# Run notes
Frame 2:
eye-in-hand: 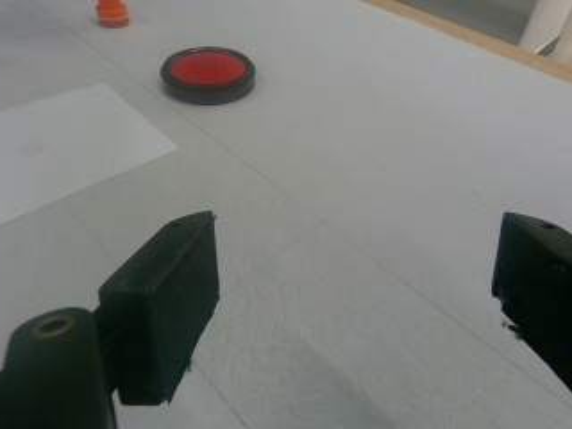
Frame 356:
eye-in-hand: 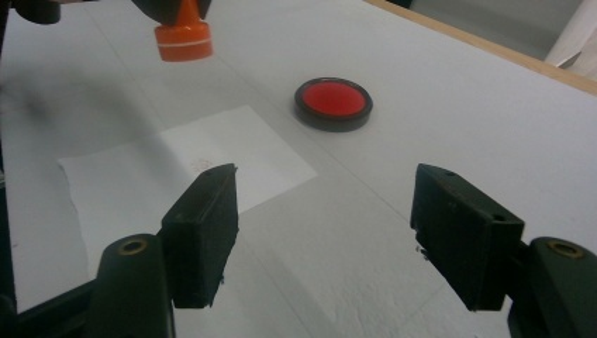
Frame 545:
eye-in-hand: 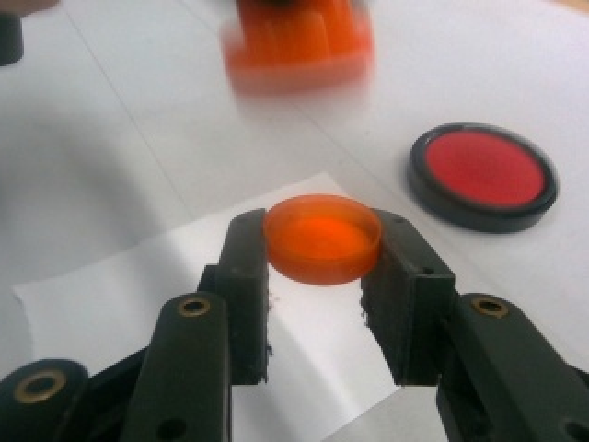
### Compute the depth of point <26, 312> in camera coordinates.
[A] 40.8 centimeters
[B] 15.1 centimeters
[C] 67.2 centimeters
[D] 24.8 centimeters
B

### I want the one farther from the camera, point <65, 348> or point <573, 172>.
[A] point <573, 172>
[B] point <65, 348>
A

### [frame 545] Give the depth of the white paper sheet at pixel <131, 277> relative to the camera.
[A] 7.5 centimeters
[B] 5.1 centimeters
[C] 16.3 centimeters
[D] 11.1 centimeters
C

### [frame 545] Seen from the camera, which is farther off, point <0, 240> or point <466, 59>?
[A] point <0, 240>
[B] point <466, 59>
B

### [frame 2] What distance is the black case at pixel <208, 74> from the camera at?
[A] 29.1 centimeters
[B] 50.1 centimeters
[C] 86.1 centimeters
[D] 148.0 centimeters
A

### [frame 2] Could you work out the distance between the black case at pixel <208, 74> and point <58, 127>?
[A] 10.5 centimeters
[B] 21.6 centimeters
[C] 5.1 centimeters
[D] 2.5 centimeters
A

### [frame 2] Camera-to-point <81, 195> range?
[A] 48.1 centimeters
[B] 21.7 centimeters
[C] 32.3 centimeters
B

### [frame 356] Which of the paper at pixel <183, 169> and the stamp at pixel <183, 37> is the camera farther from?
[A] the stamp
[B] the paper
B

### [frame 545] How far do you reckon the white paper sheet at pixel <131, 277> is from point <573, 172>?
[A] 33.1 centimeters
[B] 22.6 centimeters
B

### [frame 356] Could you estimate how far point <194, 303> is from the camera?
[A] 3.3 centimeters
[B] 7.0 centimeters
B

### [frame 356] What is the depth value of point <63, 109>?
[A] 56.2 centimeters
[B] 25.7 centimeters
B

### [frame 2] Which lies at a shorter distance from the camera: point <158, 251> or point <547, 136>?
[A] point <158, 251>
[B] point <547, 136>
A

